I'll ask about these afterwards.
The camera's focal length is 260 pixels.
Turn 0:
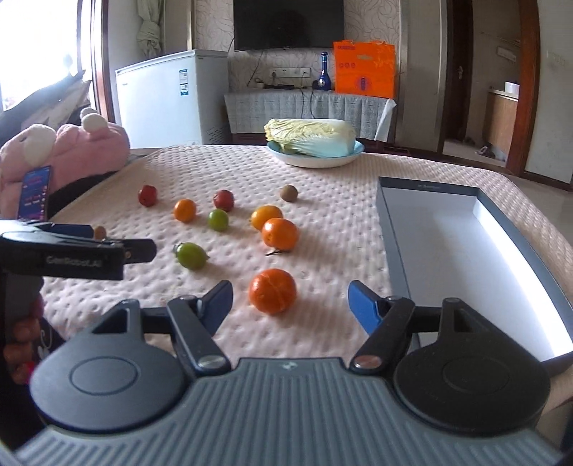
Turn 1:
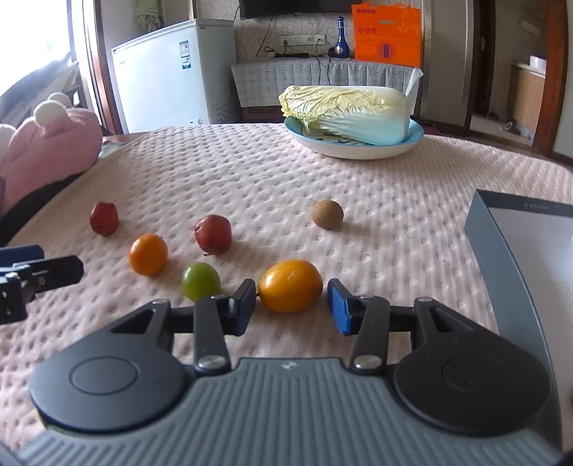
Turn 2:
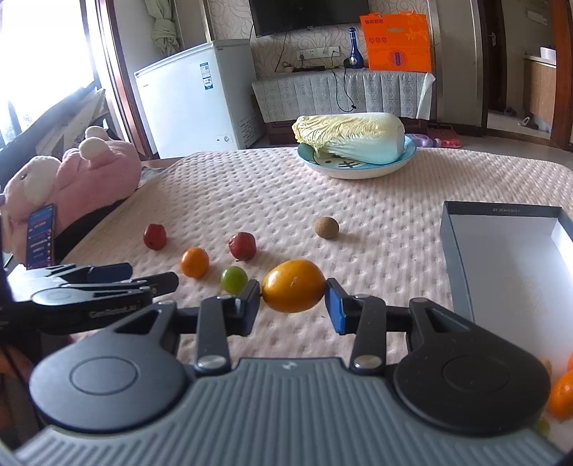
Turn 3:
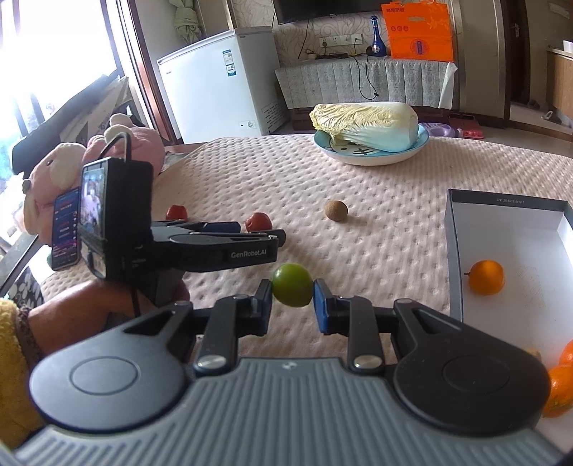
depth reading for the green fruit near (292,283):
13.3 cm
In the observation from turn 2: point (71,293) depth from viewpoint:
12.9 cm
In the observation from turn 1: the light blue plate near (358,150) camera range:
28.7 cm
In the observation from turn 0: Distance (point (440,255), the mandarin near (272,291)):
19.4 cm
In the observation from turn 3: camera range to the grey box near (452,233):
21.2 cm
